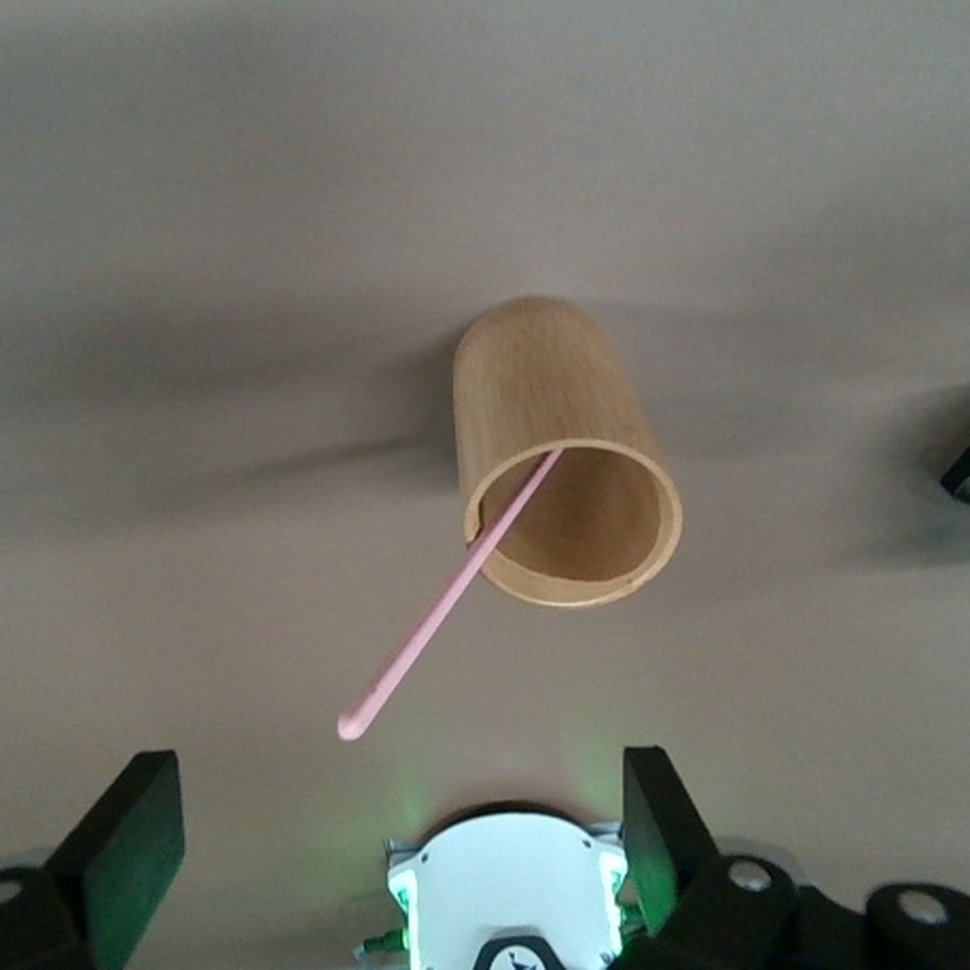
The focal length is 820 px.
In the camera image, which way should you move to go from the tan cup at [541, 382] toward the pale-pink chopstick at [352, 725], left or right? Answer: Left.
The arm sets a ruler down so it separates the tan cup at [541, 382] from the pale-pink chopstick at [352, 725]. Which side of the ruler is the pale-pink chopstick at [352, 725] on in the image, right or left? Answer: Left.
